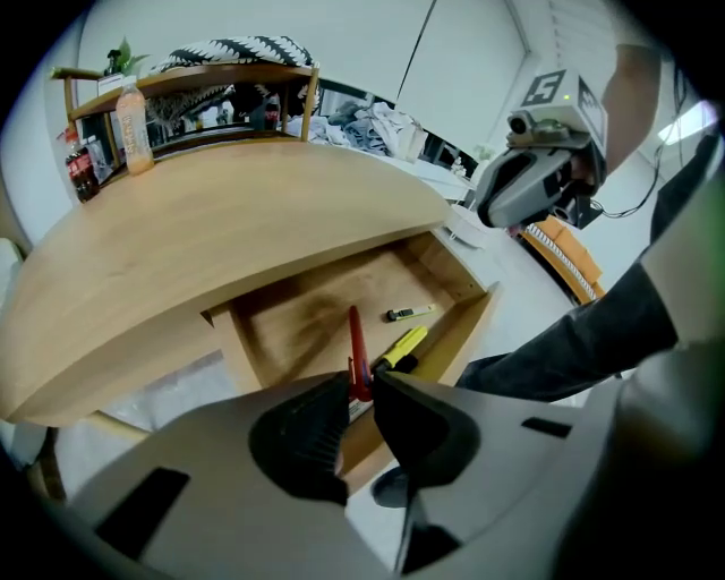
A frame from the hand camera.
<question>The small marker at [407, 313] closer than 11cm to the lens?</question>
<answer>no</answer>
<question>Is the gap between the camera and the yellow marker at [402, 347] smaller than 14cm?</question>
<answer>no</answer>
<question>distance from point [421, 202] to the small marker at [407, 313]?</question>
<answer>The straight-line distance between point [421, 202] and the small marker at [407, 313] is 19.7cm.</answer>
